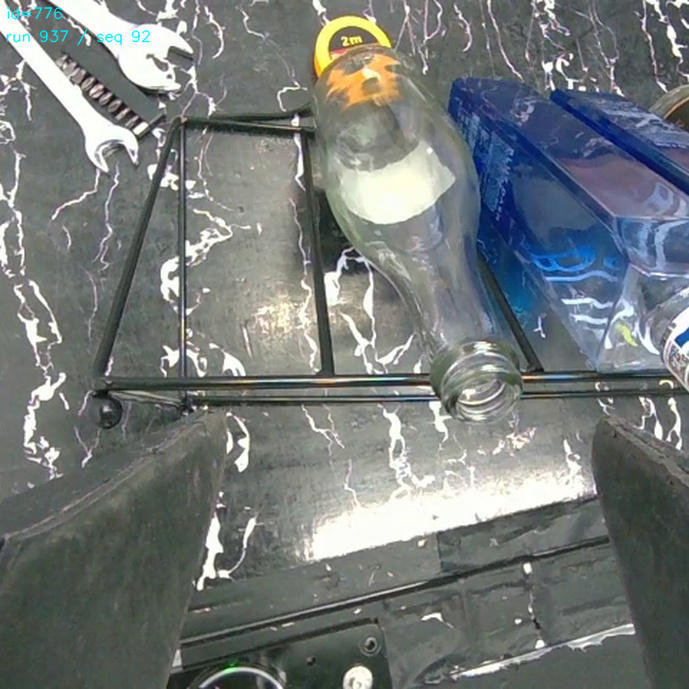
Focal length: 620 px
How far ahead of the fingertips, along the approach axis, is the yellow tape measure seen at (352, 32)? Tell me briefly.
The yellow tape measure seen at (352, 32): 37.9 cm.

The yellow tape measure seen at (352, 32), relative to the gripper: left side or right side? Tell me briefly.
Confirmed: left.

